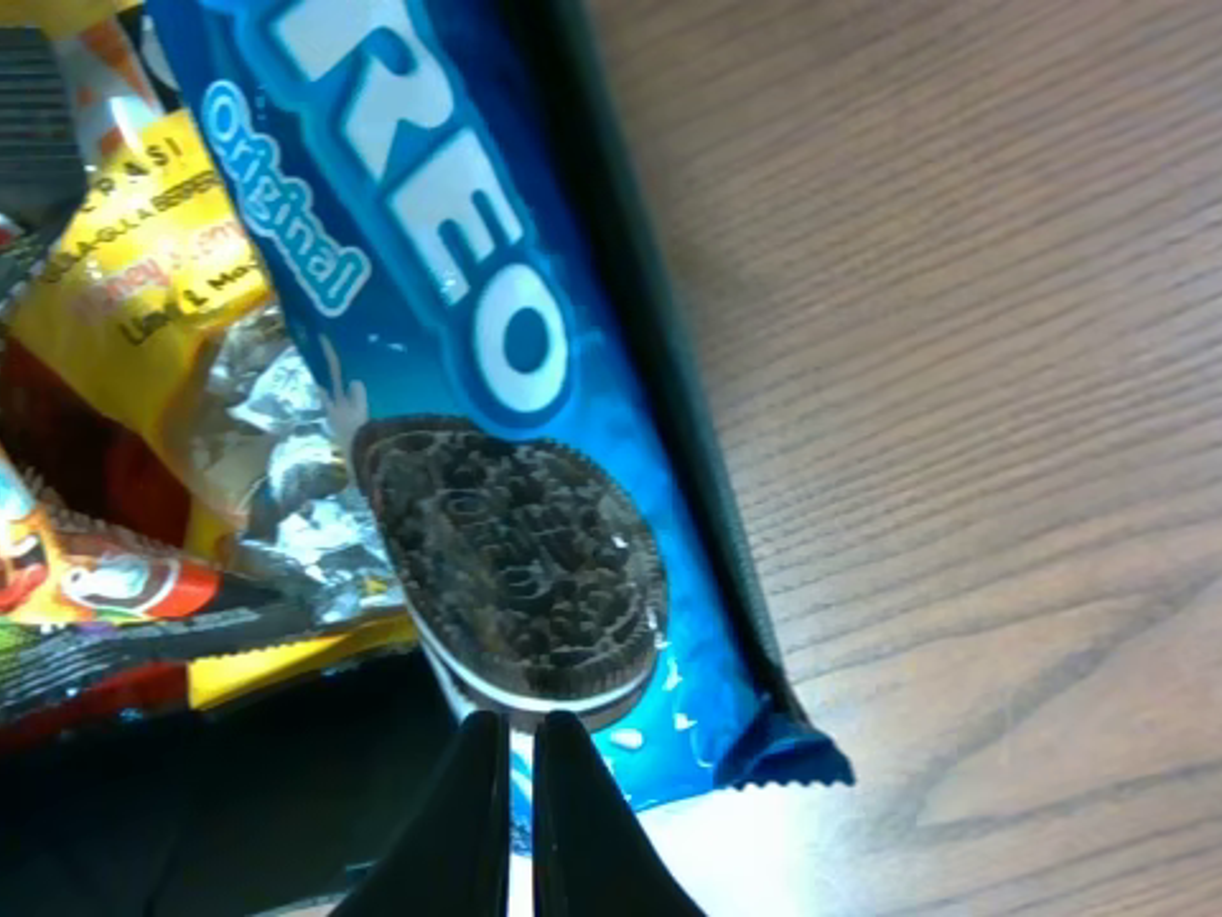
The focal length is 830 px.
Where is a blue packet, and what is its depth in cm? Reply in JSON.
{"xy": [360, 98], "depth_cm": 9.9}
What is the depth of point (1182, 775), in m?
0.232
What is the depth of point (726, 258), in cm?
18.3
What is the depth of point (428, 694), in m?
0.172
